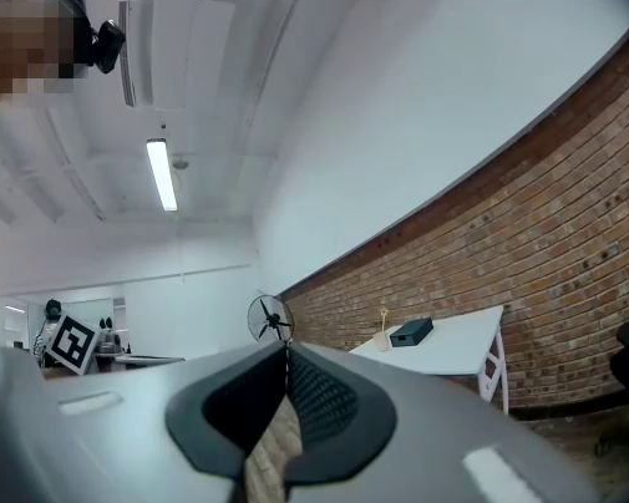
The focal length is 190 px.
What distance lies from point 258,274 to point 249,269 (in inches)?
7.32

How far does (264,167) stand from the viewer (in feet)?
8.29

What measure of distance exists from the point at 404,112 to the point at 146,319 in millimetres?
3932

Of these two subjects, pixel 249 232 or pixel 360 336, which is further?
pixel 249 232

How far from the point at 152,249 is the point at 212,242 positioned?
1.11 meters

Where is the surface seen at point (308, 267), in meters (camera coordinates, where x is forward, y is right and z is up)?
(2.068, -0.066, -0.172)

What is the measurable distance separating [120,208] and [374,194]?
4.01 m

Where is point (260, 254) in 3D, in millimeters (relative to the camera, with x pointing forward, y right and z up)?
(3391, -991, -58)

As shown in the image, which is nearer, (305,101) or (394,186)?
(394,186)

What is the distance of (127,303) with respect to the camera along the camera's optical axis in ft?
6.94

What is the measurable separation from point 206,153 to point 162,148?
2.152 ft

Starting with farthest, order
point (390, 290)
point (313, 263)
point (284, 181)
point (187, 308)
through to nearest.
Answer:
point (187, 308) → point (284, 181) → point (313, 263) → point (390, 290)

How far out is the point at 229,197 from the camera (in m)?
2.88

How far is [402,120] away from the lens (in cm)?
95.5

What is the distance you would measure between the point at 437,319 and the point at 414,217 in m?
0.67

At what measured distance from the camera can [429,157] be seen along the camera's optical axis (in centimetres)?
89.7

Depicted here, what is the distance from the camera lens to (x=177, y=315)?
2.46 m

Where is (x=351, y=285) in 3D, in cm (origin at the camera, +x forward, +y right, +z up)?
(174.4, 35.1, -31.8)

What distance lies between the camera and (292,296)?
2.87 metres

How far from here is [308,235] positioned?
198.8cm

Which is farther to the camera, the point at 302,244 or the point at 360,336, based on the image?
the point at 302,244

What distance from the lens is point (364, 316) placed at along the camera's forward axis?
5.382 ft

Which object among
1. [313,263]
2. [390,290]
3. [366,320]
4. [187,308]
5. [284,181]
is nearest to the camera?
[390,290]
